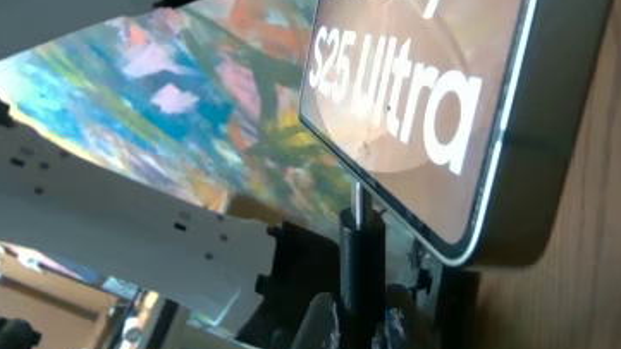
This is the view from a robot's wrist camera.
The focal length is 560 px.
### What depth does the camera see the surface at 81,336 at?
143.9 inches.

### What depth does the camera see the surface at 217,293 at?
14.8 inches.

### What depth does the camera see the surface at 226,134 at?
56.9 inches.

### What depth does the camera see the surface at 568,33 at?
1.9 inches.

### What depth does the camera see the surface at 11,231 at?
13.6 inches.

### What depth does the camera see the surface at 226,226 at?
15.4 inches.

